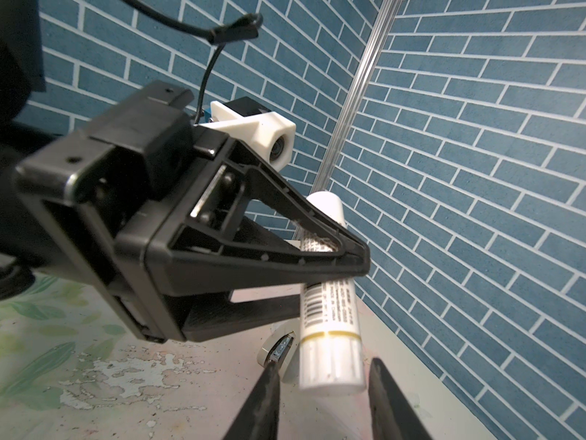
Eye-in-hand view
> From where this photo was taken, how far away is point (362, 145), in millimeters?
729 mm.
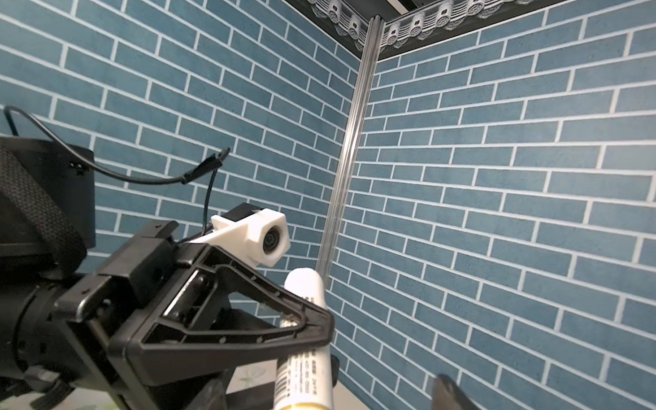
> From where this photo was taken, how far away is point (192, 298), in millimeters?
141 mm.
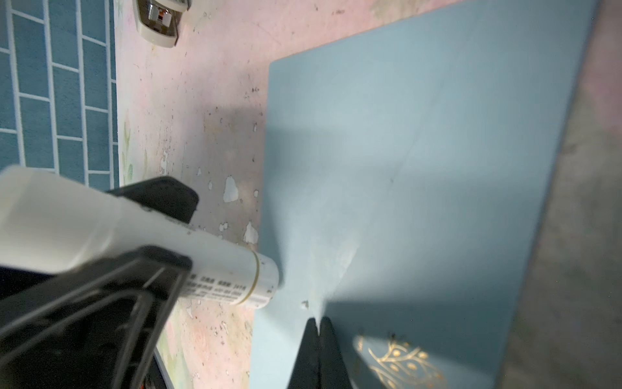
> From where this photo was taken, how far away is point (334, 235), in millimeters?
92 mm.
